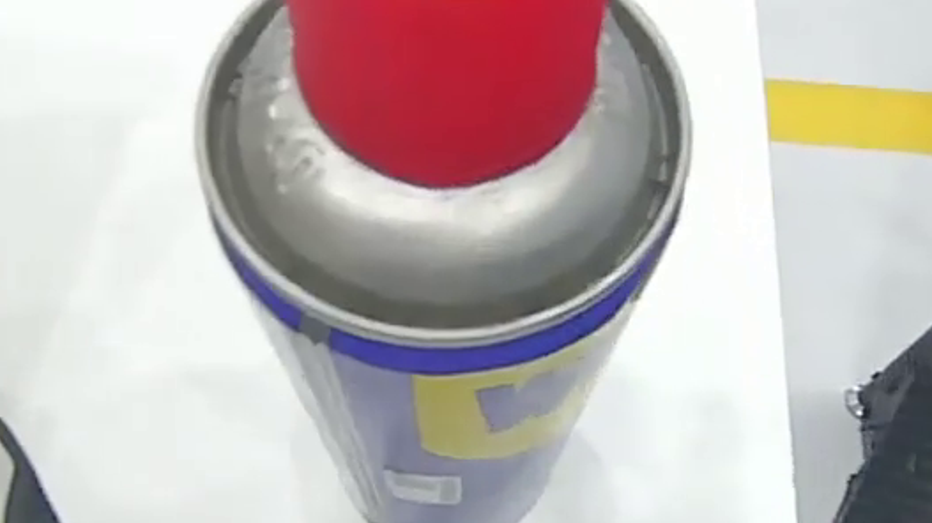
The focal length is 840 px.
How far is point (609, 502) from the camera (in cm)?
24.0
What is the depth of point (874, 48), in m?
1.113
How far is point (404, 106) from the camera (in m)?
0.075
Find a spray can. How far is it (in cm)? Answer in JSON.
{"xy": [441, 140], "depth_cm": 7.8}
